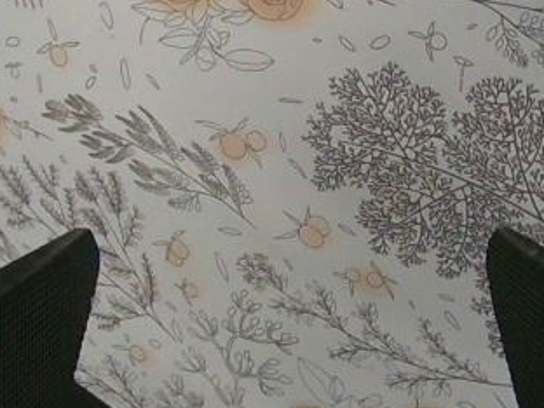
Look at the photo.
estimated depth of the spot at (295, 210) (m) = 0.274
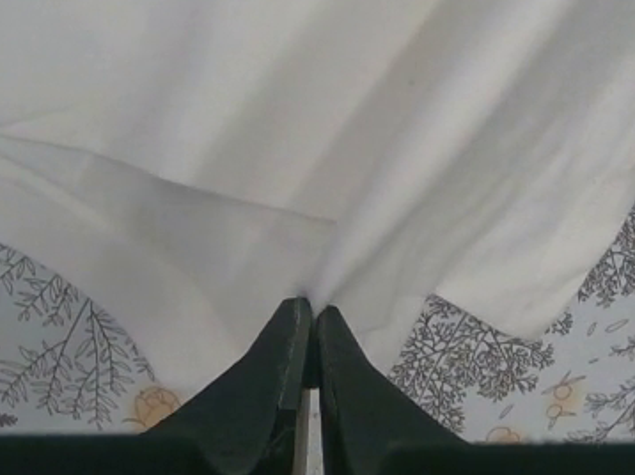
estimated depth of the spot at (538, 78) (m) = 0.213
